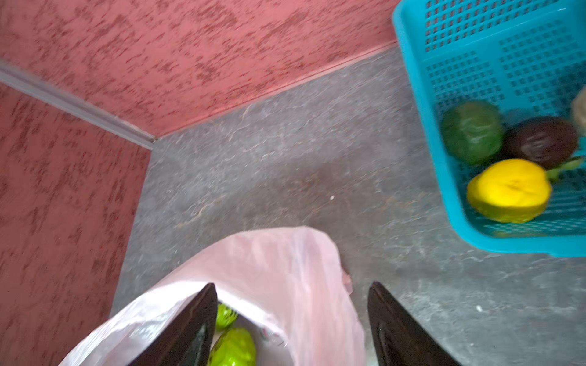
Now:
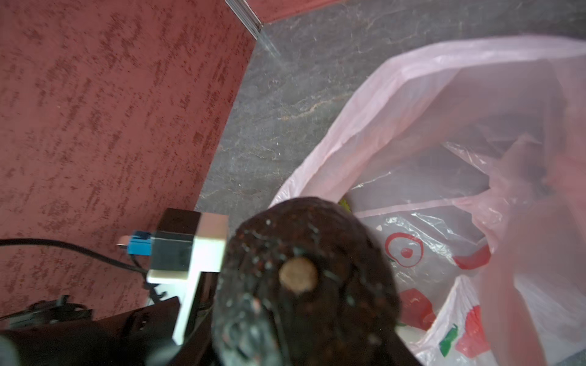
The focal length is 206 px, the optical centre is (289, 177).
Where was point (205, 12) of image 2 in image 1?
[89, 148]
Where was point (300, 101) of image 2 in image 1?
[190, 207]
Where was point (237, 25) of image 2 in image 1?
[130, 145]
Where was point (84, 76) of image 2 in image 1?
out of view
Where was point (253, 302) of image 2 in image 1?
moved
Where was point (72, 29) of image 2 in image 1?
out of view
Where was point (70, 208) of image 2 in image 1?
out of view
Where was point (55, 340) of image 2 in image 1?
out of view
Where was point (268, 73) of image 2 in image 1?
[162, 184]
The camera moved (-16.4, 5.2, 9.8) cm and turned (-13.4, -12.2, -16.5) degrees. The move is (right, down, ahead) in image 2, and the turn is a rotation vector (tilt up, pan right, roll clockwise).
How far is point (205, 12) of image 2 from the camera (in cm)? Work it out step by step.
Match in image 1: (89, 148)
Lens distortion: small, but non-square pixels can throw off triangulation
Estimated depth ≈ 59.7 cm
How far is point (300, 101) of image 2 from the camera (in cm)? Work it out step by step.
Match in image 1: (190, 207)
Lens distortion: small
Corrected for the turn = (190, 207) rotated by (13.4, 12.2, 16.5) degrees = (241, 137)
Shift in x = 241 - 300 = -59 px
Pixels from centre = 241 - 289 = -48 px
Depth = (focal length * move right - pixels from centre * move ahead) / shift = (206 * (-16.4) - (-48) * 9.8) / (-59) = (-3378.4 - (-470.4)) / (-59) = -2908 / (-59) = 49.3 cm
